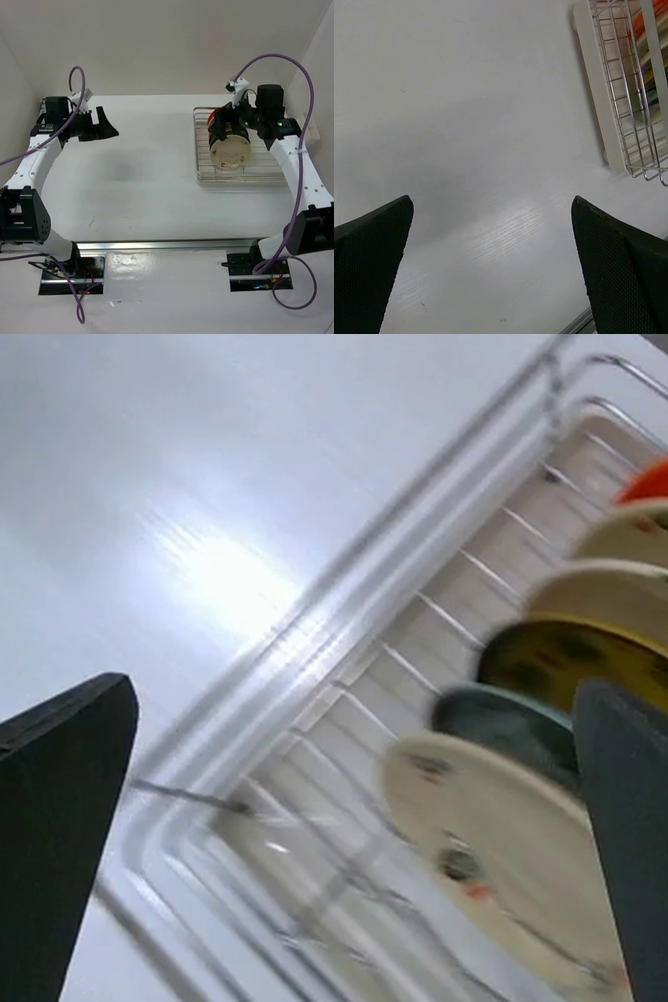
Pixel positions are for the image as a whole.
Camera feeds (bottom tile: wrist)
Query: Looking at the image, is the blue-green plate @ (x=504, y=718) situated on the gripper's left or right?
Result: right
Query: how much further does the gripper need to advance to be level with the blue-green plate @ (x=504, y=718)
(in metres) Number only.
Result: 0.07
